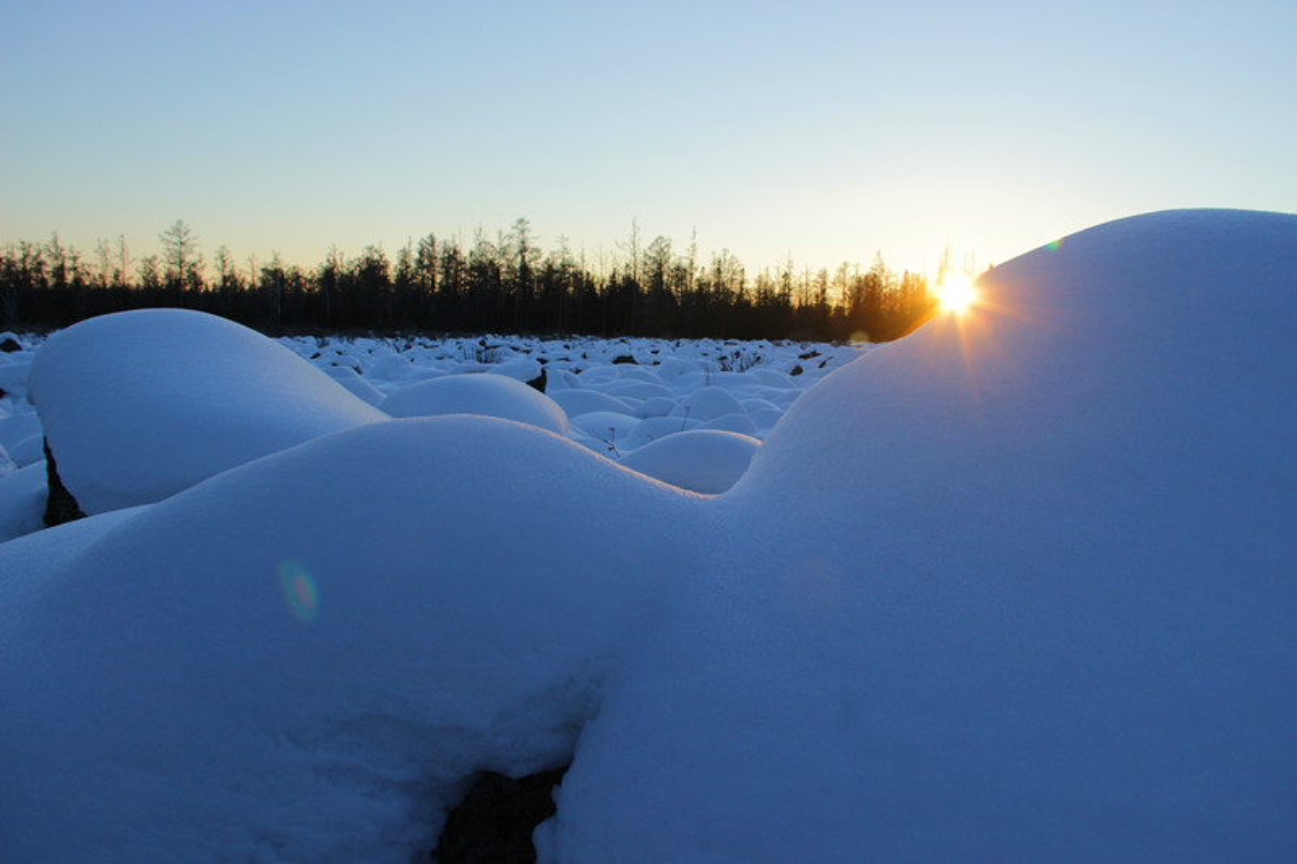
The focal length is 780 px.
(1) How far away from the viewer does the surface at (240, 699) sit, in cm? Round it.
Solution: 110 cm
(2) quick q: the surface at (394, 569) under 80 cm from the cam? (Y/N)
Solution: N
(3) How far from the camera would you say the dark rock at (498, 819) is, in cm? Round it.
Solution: 117 cm
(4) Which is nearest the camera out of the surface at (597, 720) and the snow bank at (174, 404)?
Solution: The surface at (597, 720)
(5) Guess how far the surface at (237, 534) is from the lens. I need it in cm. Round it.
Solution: 121 cm
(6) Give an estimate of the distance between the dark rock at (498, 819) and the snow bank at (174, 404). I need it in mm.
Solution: 1489 mm
